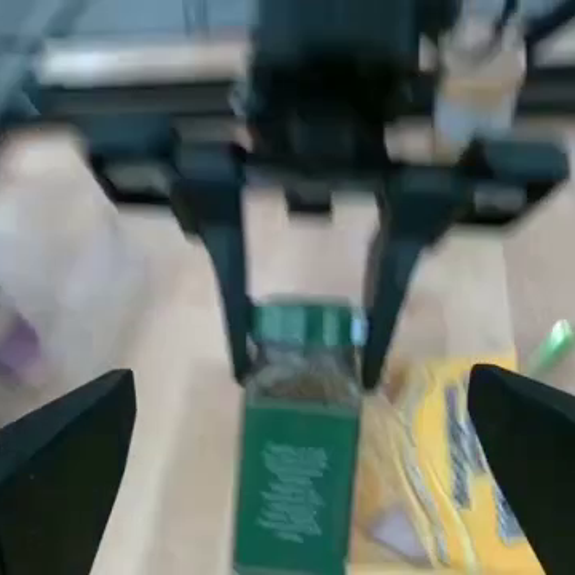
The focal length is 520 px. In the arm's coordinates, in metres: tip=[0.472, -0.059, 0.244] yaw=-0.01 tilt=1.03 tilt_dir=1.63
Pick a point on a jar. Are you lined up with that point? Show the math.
Jar: at (293, 463)
Where the gripper would land if lowered vertically: (310, 505)
Offset right in the picture ≈ -0.005 m
Offset up in the picture ≈ 0.012 m
Picture right, in the arm's axes = (cos(yaw), sin(yaw)) = (cos(-0.01), sin(-0.01)) = (1.000, -0.010)
Picture up, in the arm's axes = (-sin(yaw), cos(yaw)) = (0.010, 1.000)
Move = offset right × picture right + offset up × picture up = -0.005 × (1.000, -0.010) + 0.012 × (0.010, 1.000) = (-0.005, 0.012) m
Goal = tip + move = (0.472, -0.059) + (-0.005, 0.012) = (0.467, -0.047) m
Distance to move = √((-0.005)² + 0.012²) = 0.013 m
Lined up (within 0.02 m)? 0.013 < 0.02, so yes
